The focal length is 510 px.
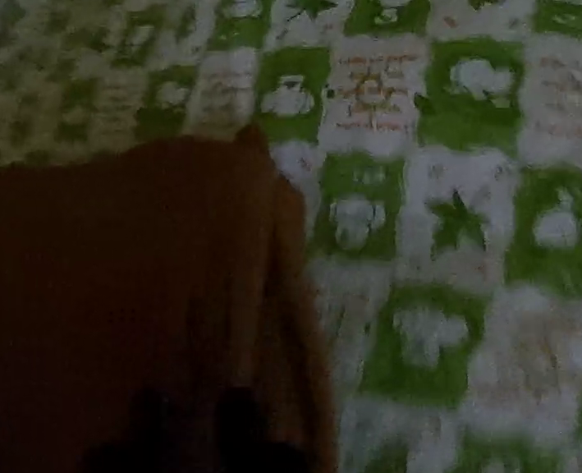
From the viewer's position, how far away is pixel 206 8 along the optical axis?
0.260 metres

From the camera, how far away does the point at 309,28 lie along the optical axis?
22.2 cm

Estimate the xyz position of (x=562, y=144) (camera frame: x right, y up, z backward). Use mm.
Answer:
(102, 35, -166)

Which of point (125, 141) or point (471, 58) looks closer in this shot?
point (471, 58)

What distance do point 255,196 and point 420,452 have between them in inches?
4.24

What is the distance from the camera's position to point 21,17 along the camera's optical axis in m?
0.391

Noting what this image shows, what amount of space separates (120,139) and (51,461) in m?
0.181

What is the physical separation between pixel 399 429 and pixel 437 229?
7.3 centimetres

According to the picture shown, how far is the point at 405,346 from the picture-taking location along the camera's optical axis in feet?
0.580

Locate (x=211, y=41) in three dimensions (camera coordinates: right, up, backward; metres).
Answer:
(-0.039, 0.104, -0.253)

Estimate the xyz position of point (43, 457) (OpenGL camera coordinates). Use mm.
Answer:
(-96, -89, -170)

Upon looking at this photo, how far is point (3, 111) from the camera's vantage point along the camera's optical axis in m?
0.373

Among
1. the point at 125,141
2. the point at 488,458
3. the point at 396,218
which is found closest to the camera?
the point at 488,458

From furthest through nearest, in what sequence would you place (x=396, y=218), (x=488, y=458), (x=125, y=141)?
1. (x=125, y=141)
2. (x=396, y=218)
3. (x=488, y=458)

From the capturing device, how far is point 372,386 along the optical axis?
6.95 inches

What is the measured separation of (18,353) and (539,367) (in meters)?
0.216

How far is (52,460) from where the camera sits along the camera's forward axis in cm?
16.9

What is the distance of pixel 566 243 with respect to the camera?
16.3 cm

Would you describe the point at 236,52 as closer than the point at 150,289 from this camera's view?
No

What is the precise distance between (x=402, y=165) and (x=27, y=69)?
32.9 cm

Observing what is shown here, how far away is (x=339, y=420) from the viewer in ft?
0.580

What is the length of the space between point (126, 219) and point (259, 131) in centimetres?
7.0

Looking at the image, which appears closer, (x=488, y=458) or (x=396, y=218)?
(x=488, y=458)
